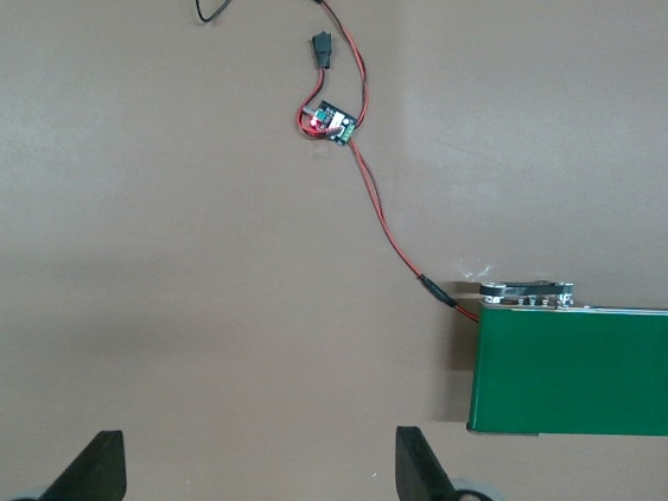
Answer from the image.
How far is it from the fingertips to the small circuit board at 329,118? 0.45 meters
